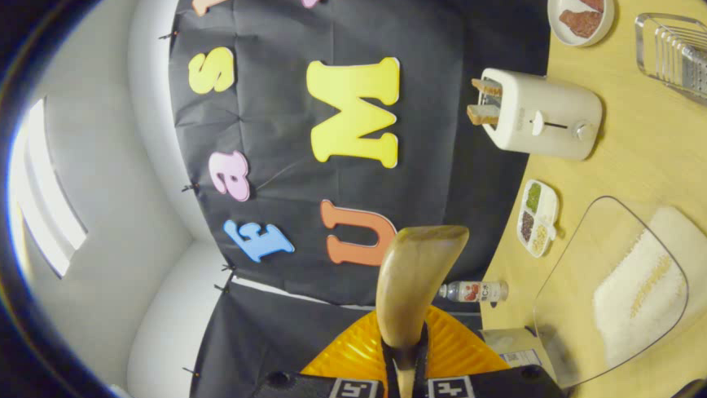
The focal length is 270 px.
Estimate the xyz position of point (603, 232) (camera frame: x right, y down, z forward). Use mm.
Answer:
(368, 58, 253)

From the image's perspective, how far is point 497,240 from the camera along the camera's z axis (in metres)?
0.776

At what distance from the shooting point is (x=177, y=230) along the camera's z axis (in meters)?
1.902

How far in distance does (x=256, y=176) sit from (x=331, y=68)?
52.9 centimetres

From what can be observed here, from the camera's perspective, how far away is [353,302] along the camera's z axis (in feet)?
3.574

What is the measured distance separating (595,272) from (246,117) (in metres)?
1.091

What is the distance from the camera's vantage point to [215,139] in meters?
0.961

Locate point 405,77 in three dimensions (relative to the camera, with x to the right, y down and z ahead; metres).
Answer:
(0.127, -0.374, 0.628)

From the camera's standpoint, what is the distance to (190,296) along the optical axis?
1465 mm

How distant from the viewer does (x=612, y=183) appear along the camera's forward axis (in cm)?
24.0

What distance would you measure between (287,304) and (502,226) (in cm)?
100.3

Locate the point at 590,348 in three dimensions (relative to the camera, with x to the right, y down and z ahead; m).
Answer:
(0.333, 0.259, 0.196)

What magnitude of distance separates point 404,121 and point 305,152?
1.177 feet

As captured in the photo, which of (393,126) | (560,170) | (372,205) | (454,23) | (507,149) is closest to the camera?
(507,149)

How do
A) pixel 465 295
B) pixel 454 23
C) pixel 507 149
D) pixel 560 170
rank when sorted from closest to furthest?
pixel 507 149 → pixel 560 170 → pixel 454 23 → pixel 465 295

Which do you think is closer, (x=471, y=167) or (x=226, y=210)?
(x=471, y=167)

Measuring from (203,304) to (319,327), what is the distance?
0.973 m

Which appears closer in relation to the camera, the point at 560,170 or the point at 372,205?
the point at 560,170

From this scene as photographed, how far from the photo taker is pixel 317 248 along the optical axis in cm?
102.2

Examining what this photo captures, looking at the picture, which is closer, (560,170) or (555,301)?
(555,301)

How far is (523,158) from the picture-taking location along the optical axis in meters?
0.618

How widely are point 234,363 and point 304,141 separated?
56.74 inches

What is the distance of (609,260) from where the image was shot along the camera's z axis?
0.733 feet
